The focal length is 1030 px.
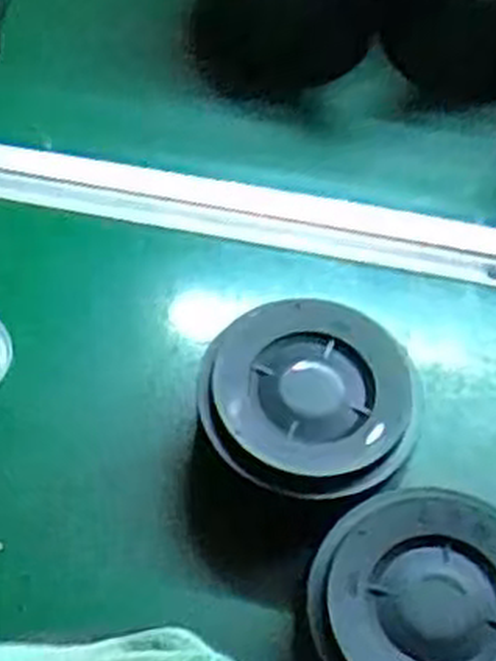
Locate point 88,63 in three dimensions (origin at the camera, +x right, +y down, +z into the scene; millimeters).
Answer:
(-110, -181, 716)

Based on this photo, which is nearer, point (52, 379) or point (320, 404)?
point (320, 404)

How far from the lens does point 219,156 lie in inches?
27.59

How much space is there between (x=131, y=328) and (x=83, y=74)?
0.627 feet

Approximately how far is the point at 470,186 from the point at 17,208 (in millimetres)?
293

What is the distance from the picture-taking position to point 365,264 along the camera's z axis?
0.675 m

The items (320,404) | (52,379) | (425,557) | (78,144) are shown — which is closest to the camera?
(425,557)

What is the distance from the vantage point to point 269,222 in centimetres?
67.8

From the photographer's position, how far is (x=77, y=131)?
694 mm

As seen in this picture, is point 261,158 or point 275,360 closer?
point 275,360

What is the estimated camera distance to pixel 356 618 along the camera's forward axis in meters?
0.497

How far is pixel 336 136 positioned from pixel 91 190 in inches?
6.54

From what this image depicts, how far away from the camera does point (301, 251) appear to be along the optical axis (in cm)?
67.5

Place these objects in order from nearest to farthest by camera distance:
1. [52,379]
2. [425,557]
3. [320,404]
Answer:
[425,557] → [320,404] → [52,379]

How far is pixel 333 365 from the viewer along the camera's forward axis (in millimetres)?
573

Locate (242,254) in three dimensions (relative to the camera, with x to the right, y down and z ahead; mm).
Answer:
(-4, -47, 668)

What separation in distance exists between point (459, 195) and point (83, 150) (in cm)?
24.6

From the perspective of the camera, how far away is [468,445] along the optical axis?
629 mm

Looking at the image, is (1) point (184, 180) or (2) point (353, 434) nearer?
(2) point (353, 434)

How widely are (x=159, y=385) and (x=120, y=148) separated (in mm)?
171

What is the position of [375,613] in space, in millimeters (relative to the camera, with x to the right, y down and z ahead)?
(61, 137, 498)

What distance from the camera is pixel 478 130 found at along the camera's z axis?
70.4 centimetres

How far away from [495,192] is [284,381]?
22.1 cm
